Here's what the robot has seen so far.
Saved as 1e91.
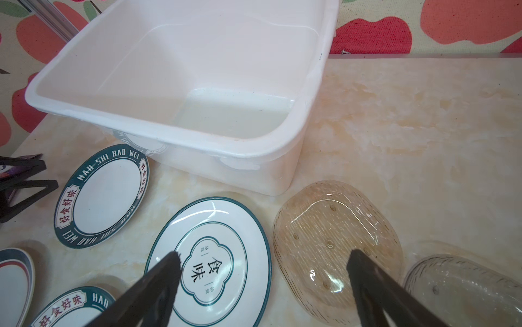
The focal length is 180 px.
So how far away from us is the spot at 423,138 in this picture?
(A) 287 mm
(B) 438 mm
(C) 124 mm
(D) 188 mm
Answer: (A) 287 mm
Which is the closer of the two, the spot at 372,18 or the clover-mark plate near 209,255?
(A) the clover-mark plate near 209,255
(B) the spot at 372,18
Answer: (A) the clover-mark plate near 209,255
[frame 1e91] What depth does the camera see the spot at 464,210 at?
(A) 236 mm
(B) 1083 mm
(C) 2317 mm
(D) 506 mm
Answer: (A) 236 mm
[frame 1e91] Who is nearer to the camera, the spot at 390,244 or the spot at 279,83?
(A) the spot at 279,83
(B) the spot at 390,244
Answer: (B) the spot at 390,244
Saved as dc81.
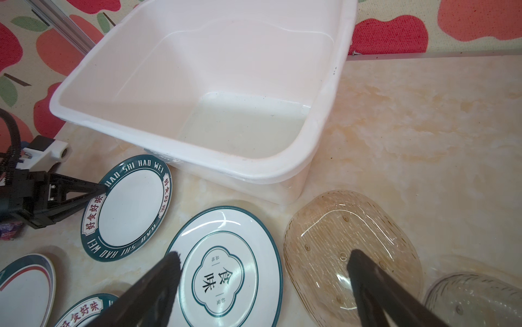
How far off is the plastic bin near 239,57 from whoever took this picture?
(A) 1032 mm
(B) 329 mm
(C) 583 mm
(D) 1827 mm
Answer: (B) 329 mm
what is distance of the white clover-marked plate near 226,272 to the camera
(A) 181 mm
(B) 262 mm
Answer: (B) 262 mm
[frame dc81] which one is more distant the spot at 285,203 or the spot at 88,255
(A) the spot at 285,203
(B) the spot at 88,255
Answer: (B) the spot at 88,255
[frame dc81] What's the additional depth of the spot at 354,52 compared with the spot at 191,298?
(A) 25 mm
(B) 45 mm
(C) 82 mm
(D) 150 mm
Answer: (D) 150 mm
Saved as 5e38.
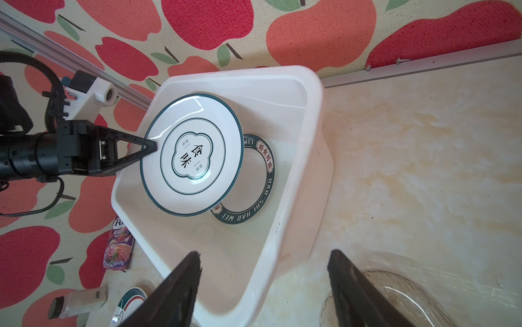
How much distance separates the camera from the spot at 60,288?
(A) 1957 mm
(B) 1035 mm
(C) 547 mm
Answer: (C) 547 mm
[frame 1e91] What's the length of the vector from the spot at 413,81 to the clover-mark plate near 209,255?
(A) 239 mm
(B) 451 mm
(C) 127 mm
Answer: (B) 451 mm
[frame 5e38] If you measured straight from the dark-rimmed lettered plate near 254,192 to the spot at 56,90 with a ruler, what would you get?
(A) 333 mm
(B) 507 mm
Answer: (A) 333 mm
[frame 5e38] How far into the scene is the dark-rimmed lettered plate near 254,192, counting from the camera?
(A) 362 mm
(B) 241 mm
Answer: (A) 362 mm
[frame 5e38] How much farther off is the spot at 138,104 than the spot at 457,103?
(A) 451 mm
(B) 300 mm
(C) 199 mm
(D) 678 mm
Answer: (A) 451 mm
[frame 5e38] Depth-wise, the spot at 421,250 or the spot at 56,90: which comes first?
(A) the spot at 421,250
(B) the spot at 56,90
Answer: (A) the spot at 421,250
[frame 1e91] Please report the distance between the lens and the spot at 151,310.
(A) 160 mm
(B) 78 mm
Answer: (B) 78 mm
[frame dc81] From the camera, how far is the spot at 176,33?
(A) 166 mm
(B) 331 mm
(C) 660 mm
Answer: (B) 331 mm
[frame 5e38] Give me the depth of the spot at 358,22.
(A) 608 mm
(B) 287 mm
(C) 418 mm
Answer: (B) 287 mm
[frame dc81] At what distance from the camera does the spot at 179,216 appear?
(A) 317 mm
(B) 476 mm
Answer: (A) 317 mm
